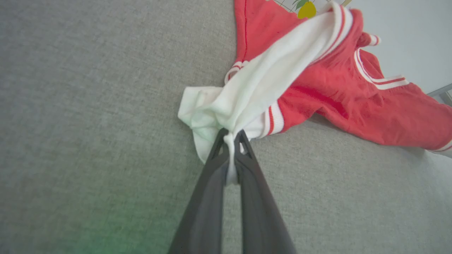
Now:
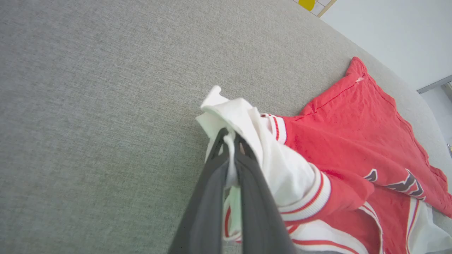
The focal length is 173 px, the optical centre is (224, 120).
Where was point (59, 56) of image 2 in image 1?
out of view
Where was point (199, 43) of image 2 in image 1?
[179, 146]
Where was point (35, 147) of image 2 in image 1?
out of view
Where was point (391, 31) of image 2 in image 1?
[391, 42]
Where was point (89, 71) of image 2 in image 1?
out of view
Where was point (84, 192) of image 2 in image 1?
out of view
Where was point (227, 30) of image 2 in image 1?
hidden
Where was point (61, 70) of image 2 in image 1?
out of view
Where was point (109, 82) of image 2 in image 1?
out of view
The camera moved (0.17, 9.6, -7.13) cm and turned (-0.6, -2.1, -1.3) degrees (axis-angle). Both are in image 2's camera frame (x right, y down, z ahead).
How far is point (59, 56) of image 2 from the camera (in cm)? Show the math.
Match in image 1: out of view, so can't triangulate
Depth by eye ≈ 12.4 cm
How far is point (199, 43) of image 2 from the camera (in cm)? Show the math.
Match in image 1: (179, 146)
Lens distortion: small
Without the rotation = (179, 146) rotated by (0.6, 2.1, 1.3) degrees = (185, 143)
Disparity in y = 143 − 43 = 100 px
Pixels from centre = 143 − 120 = 23 px
Depth = (focal length × move down − pixels from centre × move ahead) ÷ disparity = (173 × 9.6 − 23 × (-7.13)) ÷ 100 = (1660.8 − (-163.99)) ÷ 100 = 1824.79 ÷ 100 = 18.2 cm
